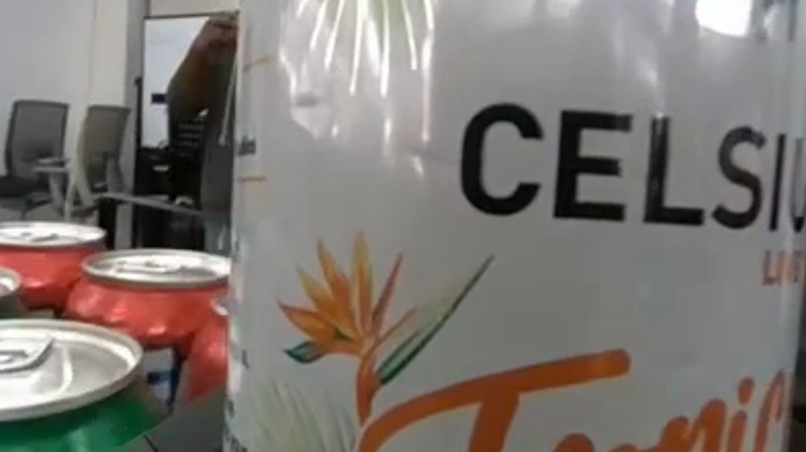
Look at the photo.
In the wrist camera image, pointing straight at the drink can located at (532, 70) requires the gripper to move up.
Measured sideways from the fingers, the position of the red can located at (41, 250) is 14.3 centimeters to the left.
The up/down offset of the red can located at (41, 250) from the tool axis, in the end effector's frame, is 2.8 centimeters down.
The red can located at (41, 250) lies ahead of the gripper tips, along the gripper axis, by 14.9 centimeters.
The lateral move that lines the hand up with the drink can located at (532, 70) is 0.2 centimeters to the right.
